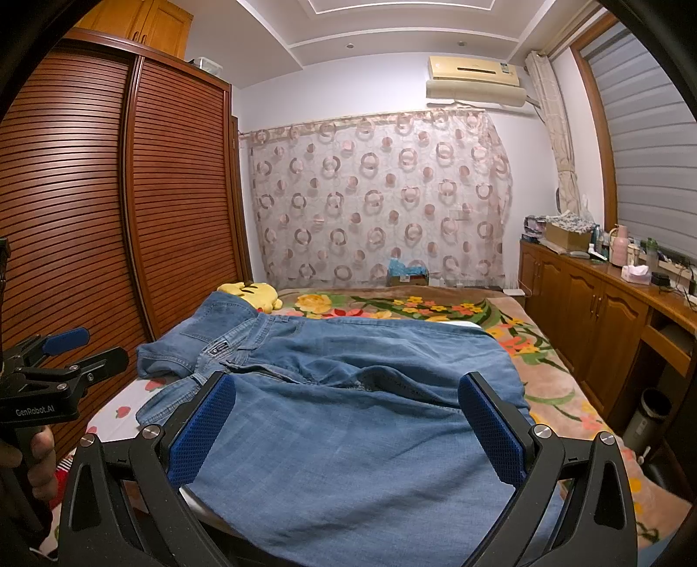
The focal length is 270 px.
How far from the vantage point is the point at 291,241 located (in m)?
2.30

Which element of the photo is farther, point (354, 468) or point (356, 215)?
point (356, 215)

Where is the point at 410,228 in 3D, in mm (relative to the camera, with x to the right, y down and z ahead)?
(530, -589, 2076)

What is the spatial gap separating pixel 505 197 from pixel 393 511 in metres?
2.28

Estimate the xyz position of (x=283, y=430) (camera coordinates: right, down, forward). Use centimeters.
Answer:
(-7.0, 14.7, 27.6)

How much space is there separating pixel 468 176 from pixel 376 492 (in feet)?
7.25

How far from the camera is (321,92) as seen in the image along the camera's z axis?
6.066 feet

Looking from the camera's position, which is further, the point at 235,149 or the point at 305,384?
the point at 235,149

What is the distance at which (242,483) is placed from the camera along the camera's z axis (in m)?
0.20

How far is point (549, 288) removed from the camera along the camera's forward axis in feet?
4.70

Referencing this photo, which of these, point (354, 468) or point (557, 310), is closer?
point (354, 468)

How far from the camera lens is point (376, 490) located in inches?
7.70

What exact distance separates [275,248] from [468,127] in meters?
1.99

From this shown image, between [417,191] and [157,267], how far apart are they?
1.87 metres

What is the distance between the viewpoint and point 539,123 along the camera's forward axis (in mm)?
1468

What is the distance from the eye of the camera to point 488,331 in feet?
3.28

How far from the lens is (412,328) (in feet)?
1.59
